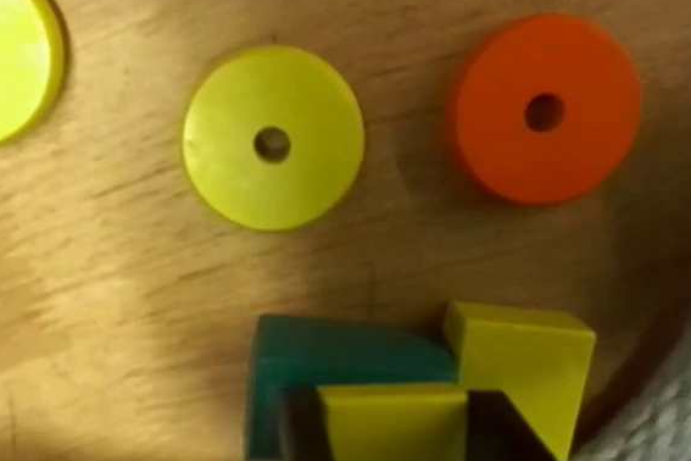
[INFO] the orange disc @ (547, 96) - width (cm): 3.6
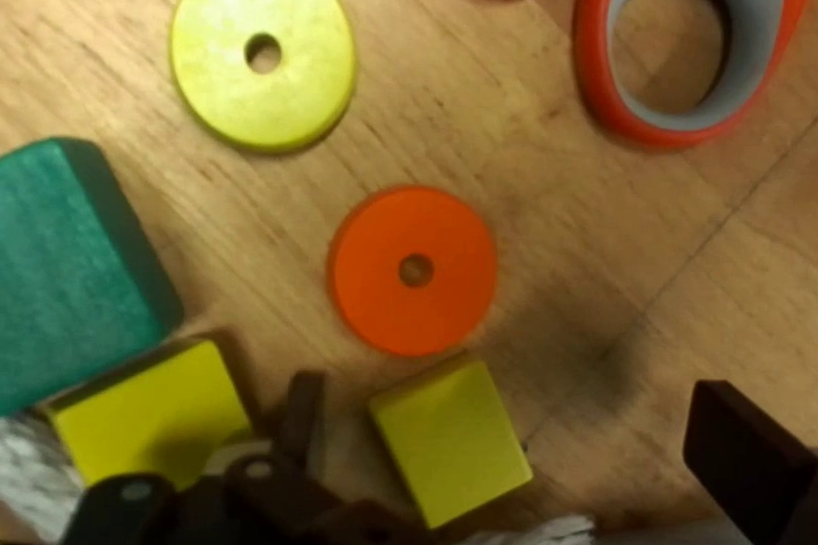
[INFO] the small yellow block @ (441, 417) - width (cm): 2.7
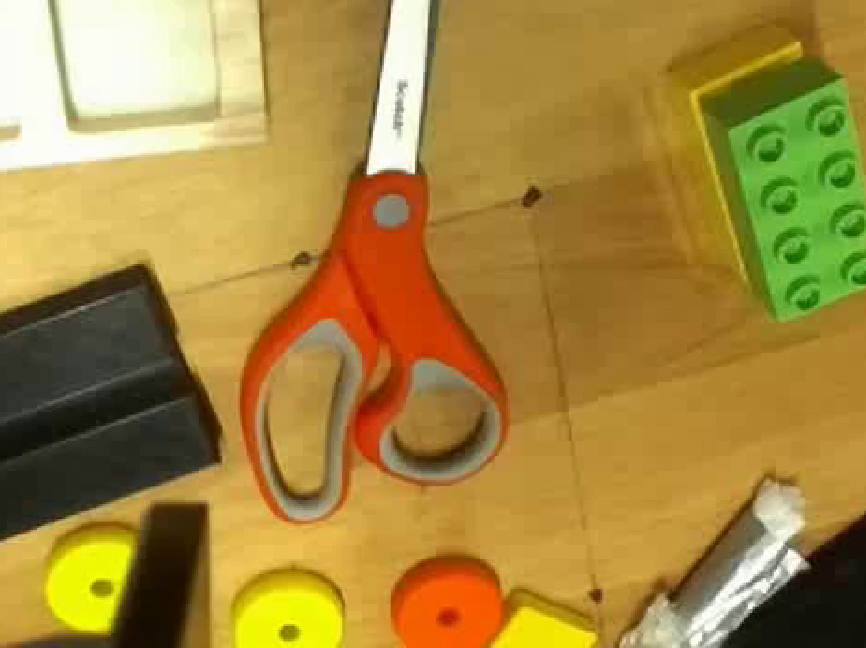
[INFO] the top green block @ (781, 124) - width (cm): 3.5
